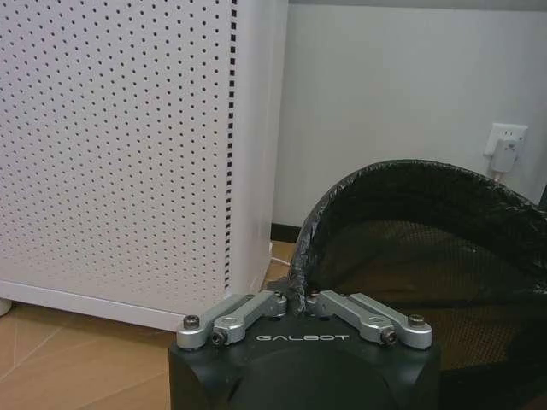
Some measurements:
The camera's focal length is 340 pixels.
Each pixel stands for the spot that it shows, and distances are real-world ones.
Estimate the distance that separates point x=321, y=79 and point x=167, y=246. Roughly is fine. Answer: Estimated: 25 in.
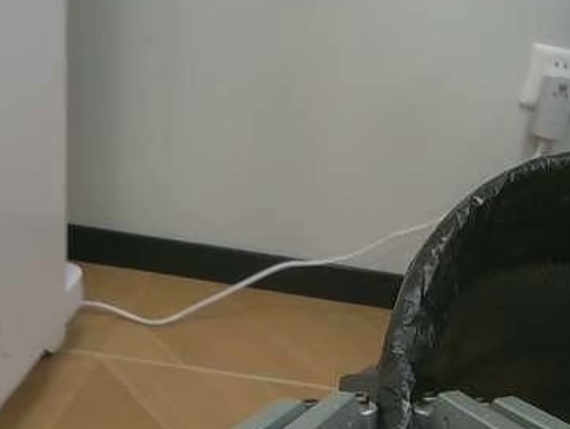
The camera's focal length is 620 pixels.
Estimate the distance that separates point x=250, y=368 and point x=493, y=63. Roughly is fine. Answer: Estimated: 21 in.
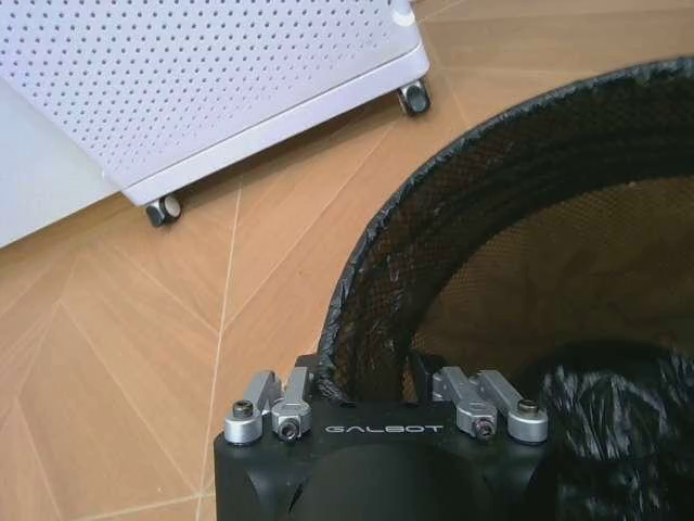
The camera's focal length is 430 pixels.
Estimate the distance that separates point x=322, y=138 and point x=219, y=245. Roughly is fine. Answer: Estimated: 10 in.
